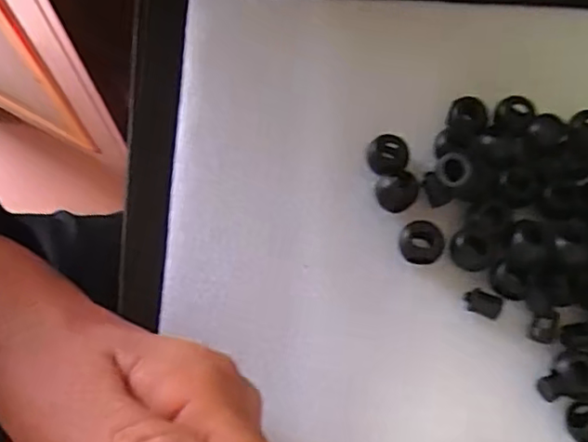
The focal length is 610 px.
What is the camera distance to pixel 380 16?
284 millimetres

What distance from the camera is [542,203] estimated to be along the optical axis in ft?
0.819

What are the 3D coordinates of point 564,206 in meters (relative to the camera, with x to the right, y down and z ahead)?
(0.109, -0.006, 0.247)

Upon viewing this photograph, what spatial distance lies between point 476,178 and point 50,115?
753mm

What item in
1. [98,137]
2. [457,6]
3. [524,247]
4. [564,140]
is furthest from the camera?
[98,137]

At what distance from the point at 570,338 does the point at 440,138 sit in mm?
95

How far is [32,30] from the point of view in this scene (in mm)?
617

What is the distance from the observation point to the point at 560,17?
0.945ft

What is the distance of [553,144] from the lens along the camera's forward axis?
0.842 feet

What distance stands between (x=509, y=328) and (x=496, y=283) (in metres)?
0.018

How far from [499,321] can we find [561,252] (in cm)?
3.5

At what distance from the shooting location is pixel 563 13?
28.8 cm

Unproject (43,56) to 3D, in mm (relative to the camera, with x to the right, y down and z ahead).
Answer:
(-271, -177, 665)

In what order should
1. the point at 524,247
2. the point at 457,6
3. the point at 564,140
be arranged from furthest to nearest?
the point at 457,6
the point at 564,140
the point at 524,247

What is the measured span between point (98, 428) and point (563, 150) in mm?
210

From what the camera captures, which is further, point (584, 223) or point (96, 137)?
point (96, 137)

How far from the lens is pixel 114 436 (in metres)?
0.146

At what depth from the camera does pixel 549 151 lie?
256 millimetres

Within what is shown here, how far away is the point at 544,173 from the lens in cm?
25.1

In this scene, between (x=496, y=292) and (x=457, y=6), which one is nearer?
(x=496, y=292)

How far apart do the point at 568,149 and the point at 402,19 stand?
0.094 metres

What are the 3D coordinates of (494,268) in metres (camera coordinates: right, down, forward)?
(0.079, 0.019, 0.240)

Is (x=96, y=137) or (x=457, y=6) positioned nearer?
(x=457, y=6)
